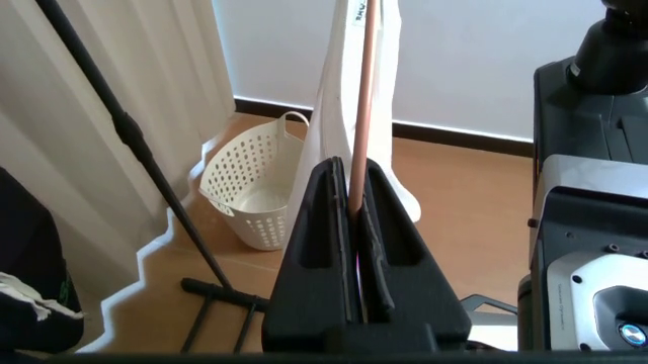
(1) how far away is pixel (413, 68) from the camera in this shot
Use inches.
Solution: 53.9
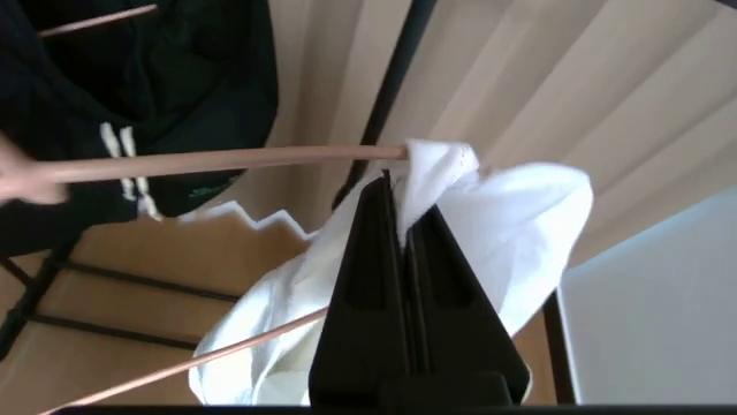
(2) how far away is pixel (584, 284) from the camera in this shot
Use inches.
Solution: 53.8
